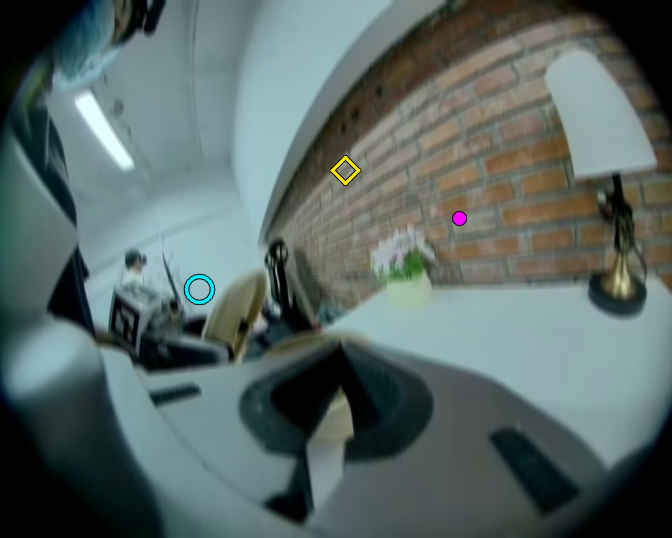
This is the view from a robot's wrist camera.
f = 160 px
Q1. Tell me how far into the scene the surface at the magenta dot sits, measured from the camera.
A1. Approximately 336 mm.

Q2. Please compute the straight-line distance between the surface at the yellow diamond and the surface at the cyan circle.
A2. Approximately 2757 mm.

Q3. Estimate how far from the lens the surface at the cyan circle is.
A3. Approximately 2007 mm.

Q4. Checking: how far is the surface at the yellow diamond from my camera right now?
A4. Approximately 580 mm.

